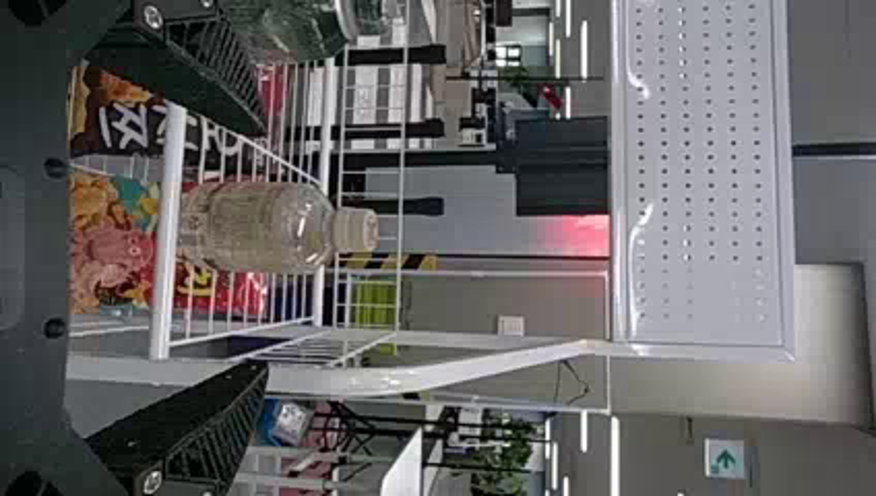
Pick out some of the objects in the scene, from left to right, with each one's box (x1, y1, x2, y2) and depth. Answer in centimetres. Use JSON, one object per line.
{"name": "clear plastic bottle", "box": [180, 182, 378, 273], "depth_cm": 29.0}
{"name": "white perforated metal panel", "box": [612, 0, 793, 349], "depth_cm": 49.1}
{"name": "green exit sign", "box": [705, 438, 746, 479], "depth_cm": 270.7}

